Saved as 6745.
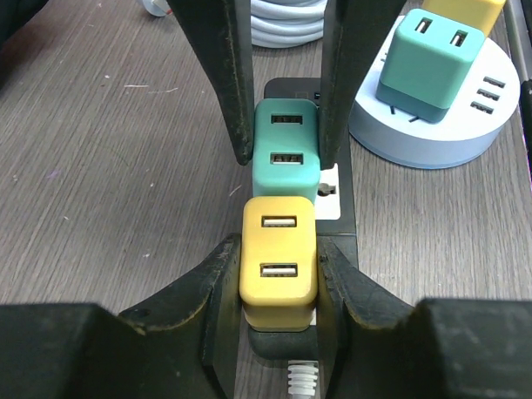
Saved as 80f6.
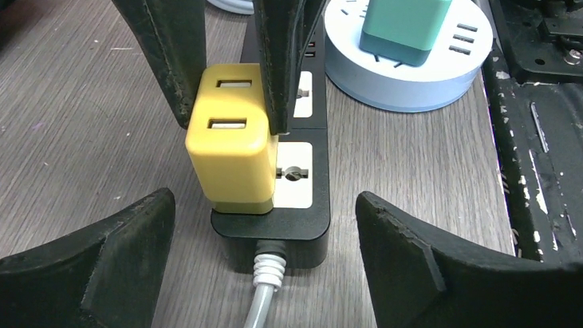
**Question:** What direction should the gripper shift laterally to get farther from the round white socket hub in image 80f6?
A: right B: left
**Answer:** B

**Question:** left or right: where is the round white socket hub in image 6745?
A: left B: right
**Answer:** B

